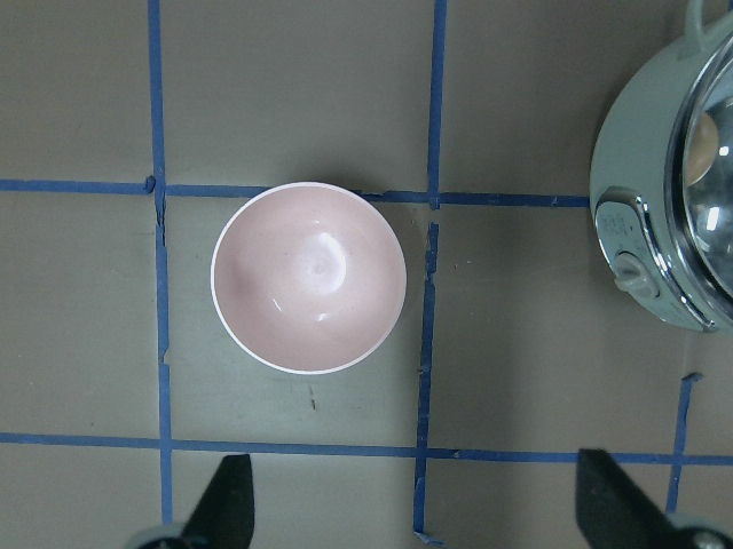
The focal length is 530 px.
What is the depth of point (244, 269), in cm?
44.5
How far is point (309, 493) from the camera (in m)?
0.51
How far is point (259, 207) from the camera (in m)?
0.41
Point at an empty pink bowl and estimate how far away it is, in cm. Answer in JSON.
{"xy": [308, 279], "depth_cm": 46.8}
